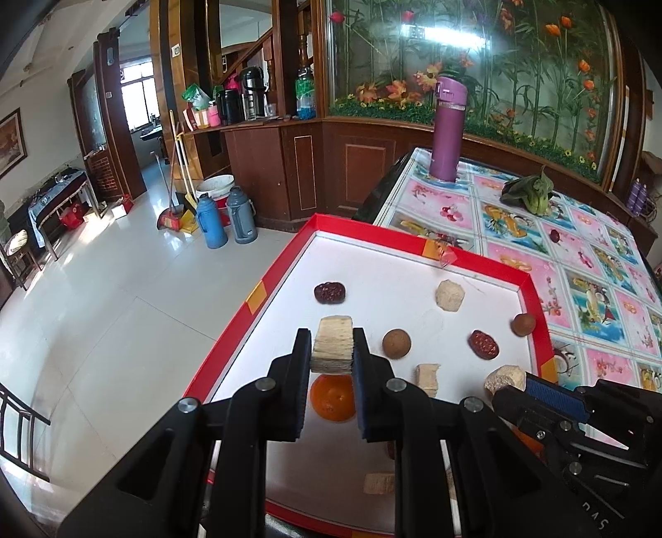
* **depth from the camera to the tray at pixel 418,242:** 10 in
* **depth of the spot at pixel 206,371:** 6 in
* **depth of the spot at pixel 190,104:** 50 in
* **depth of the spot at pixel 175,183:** 71 in
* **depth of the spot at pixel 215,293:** 50 in
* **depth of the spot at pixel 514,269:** 9 in
